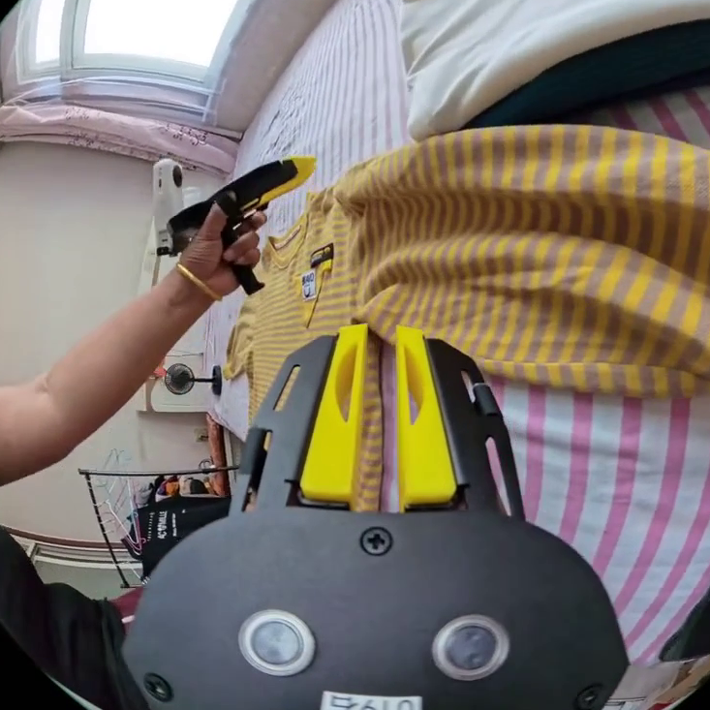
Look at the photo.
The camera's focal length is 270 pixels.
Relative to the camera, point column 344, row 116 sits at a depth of 0.51 metres.
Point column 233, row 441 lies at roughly 1.83 metres from the camera.
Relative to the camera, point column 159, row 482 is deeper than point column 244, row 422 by 0.68 metres.
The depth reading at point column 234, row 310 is 1.33 metres.
